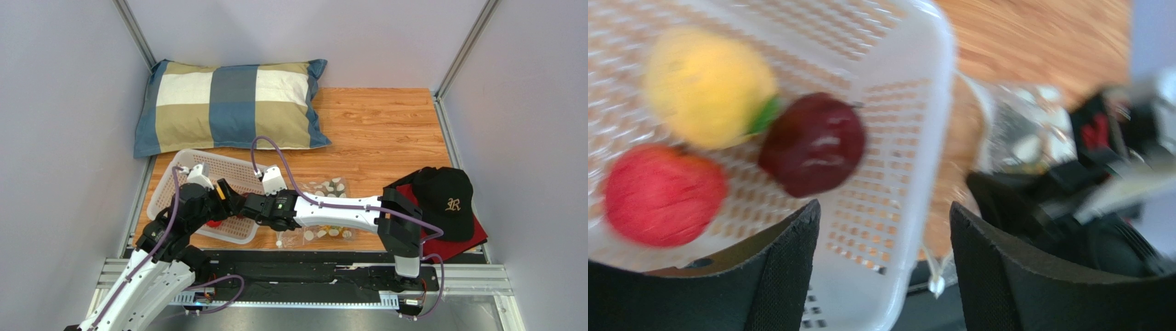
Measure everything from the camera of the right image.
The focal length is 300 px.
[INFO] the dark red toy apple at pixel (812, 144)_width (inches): 3.2
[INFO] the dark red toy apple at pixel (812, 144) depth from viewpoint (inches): 8.6
